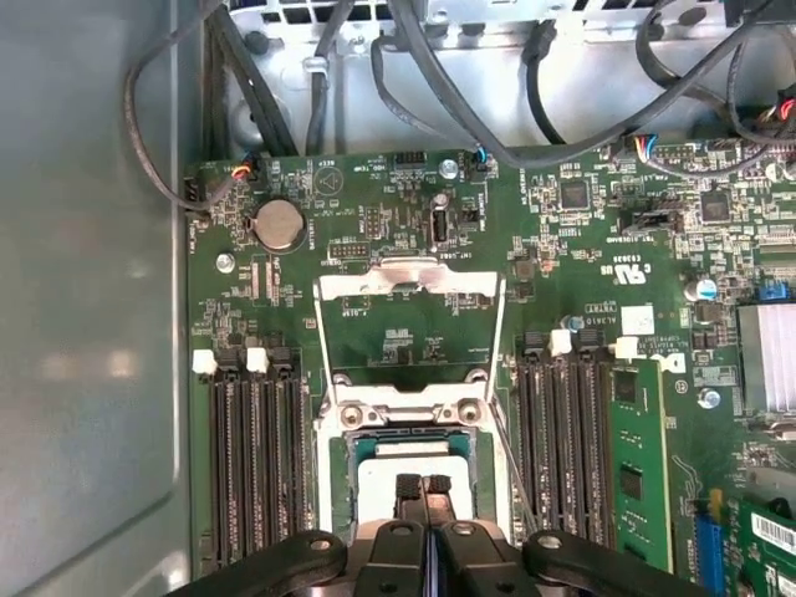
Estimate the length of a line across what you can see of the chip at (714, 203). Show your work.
Physical size: about 1.3 cm
Edge pixels: (714, 190), (716, 221)
Apparent size = sqrt((716 - 714)^2 + (221 - 190)^2) = 31 px
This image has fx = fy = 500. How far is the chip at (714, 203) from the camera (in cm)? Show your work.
Distance from the camera = focal length * physical size / apparent size = 500 * 1.3 / 31 = 21.0 cm
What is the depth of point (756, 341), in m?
0.189
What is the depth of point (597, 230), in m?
0.203
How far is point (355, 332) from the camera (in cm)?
20.2
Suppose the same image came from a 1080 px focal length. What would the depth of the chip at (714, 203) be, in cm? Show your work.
Distance from the camera = focal length * physical size / apparent size = 1080 * 1.3 / 31 = 45.3 cm
